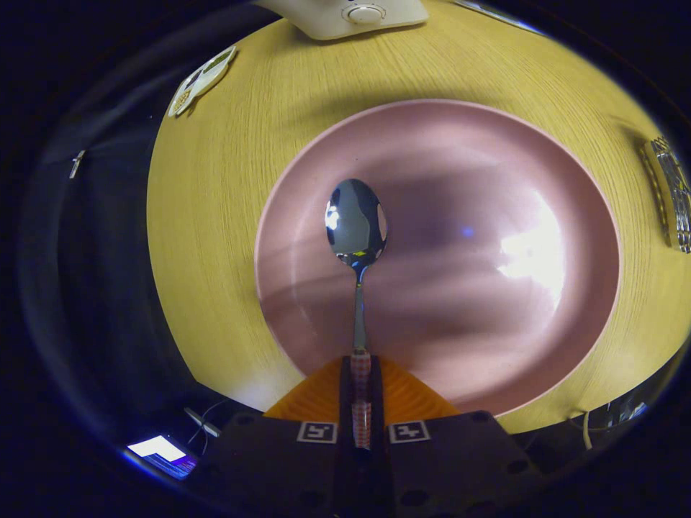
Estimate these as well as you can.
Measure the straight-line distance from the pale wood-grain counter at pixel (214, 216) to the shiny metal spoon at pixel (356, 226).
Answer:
0.162 meters
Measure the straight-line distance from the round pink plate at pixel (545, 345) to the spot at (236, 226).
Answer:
0.250 meters
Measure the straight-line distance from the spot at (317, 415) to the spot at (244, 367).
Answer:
0.193 meters
